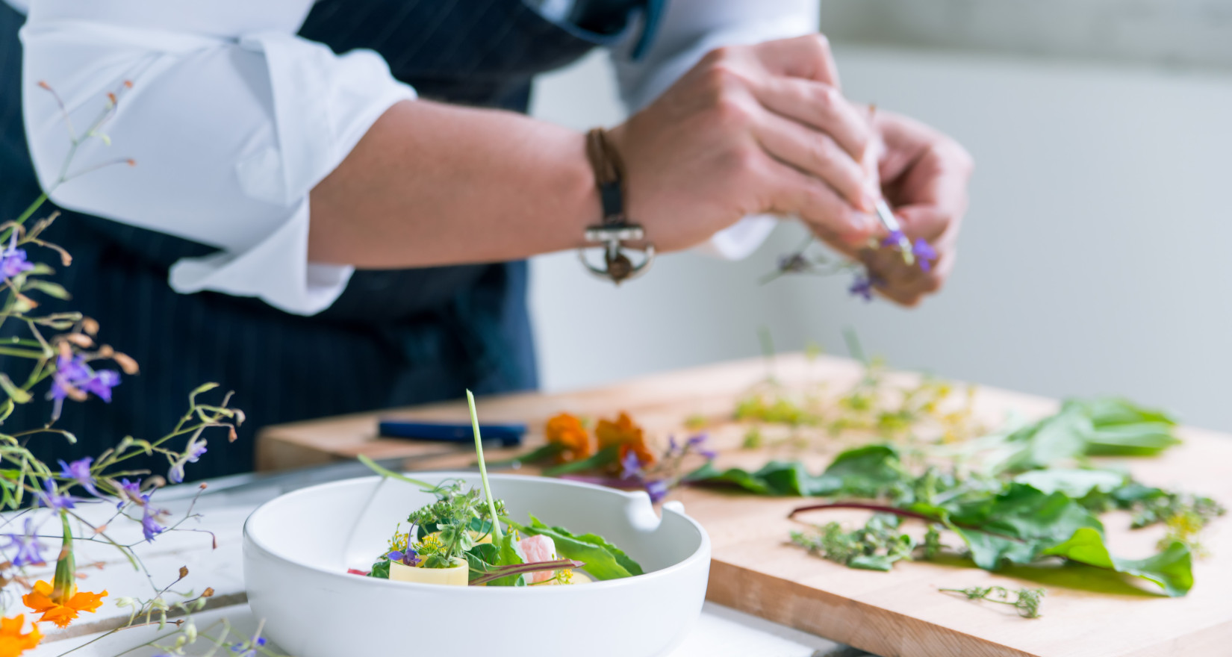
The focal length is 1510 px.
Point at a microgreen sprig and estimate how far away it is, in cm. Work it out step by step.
Pixel: (1006, 596)
Endpoints: (938, 590), (1042, 603)
Size in pixels = sqrt((1042 - 938)^2 + (603 - 590)^2) = 105 px
Actual size: about 4.8 cm
Depth = focal length * actual size / size in pixels = 1510 * 4.8 / 105 = 69.0 cm
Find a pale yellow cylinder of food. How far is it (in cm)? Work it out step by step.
Pixel: (430, 575)
Endpoints: (390, 572), (470, 575)
Size in pixels = sqrt((470 - 390)^2 + (575 - 572)^2) = 80 px
Actual size: about 3.1 cm
Depth = focal length * actual size / size in pixels = 1510 * 3.1 / 80 = 58.5 cm
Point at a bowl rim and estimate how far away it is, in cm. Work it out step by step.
Pixel: (475, 592)
Endpoints: (246, 533), (707, 547)
Size in pixels = sqrt((707 - 246)^2 + (547 - 533)^2) = 461 px
Actual size: about 18.6 cm
Depth = focal length * actual size / size in pixels = 1510 * 18.6 / 461 = 60.9 cm
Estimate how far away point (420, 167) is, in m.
0.867
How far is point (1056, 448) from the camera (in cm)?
99.5
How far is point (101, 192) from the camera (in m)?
0.846
